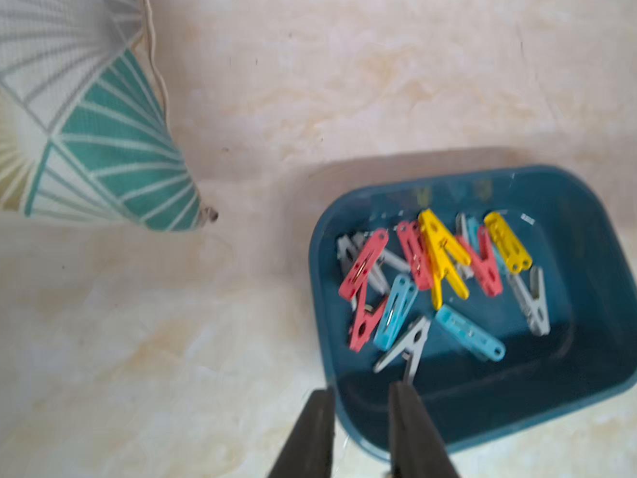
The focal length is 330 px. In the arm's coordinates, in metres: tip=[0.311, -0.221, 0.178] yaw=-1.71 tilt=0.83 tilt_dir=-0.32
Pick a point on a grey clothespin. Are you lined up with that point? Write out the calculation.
Grey clothespin: pixel (408, 347)
Where the gripper would land if lowered vertically: (326, 373)
Error right in the picture: about 0.070 m
Error up in the picture: about 0.013 m
Picture right, in the arm's axes = (cos(yaw), sin(yaw)) = (cos(-1.71), sin(-1.71)) = (-0.139, -0.990)
Picture up, in the arm's axes = (-sin(yaw), cos(yaw)) = (0.990, -0.139)
Move = error right * picture right + error up * picture up = 0.070 * (-0.139, -0.990) + 0.013 * (0.990, -0.139) = (0.003, -0.071) m
Goal = tip + move = (0.311, -0.221) + (0.003, -0.071) = (0.314, -0.292) m
Length of the move = sqrt(0.003^2 + (-0.071)^2) = 0.071 m
Lined up (within 0.02 m)? 0.071 >= 0.02, so no
